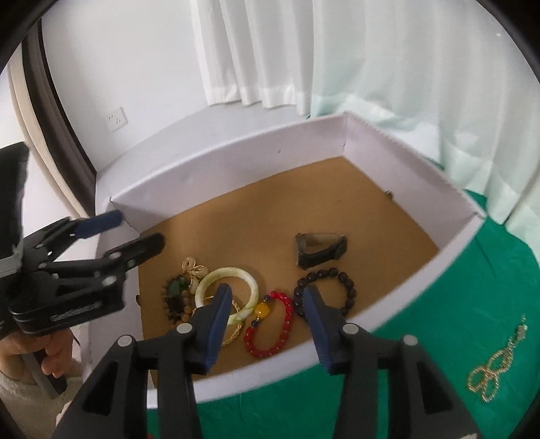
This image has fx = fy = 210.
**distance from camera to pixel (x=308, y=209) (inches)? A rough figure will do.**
Somewhere near 13 inches.

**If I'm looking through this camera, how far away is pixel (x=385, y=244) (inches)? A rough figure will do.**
I'd estimate 10 inches.

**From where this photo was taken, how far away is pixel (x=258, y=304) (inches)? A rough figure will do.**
Close to 9 inches.

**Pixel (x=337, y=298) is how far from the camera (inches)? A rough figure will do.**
The depth is 9 inches.

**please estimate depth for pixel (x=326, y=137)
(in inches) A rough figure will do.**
It's roughly 14 inches from the lens.

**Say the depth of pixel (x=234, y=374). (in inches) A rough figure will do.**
It's about 4 inches away.

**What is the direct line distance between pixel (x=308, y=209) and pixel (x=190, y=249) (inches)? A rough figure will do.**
That's roughly 8 inches.

